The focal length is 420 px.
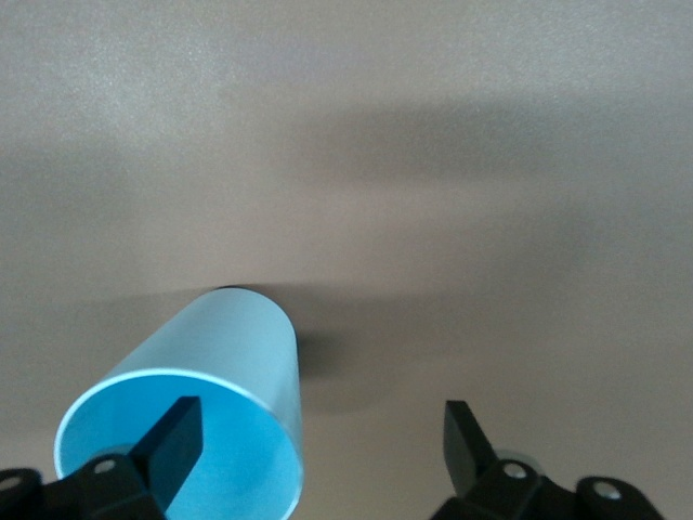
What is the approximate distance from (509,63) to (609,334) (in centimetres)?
14.9

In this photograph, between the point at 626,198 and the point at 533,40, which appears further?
the point at 626,198

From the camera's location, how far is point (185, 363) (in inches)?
4.86

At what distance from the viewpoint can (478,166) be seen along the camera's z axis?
0.613ft

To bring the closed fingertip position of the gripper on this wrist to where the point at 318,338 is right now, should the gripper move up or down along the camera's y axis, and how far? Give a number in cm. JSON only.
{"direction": "up", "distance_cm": 2.5}

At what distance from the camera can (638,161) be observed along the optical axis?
191 mm

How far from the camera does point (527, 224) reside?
0.198 meters

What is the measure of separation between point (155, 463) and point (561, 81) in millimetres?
206

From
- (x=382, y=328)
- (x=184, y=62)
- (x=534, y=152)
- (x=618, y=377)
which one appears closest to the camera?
(x=184, y=62)

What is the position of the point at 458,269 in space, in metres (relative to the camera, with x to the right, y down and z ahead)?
(0.053, 0.002, 0.204)

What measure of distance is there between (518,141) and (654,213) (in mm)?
80

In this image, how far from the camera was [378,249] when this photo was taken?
0.649ft

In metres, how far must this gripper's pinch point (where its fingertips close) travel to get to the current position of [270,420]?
0.037

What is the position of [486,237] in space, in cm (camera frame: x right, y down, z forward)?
(6.5, -1.3, 19.9)

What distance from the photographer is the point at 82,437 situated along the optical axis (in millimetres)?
133

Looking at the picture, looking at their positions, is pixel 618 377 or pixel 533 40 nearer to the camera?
pixel 533 40

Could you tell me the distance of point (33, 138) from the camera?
171 mm

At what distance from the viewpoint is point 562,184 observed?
0.631 feet

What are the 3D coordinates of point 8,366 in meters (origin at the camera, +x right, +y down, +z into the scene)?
(-0.170, 0.051, 0.207)

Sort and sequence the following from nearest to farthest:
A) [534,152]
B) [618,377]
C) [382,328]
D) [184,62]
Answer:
[184,62] < [534,152] < [382,328] < [618,377]

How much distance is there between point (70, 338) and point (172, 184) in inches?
3.76

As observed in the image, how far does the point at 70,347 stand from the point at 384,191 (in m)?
0.171

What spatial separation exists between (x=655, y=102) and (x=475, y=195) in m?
0.086

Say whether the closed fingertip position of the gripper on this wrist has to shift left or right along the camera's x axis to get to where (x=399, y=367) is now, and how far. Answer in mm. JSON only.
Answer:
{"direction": "right", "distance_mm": 36}

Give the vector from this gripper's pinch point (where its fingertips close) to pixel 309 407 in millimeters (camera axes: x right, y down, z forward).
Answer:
(-12, 15, 62)

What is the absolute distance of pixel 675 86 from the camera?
18.0cm

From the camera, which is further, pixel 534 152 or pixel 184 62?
pixel 534 152
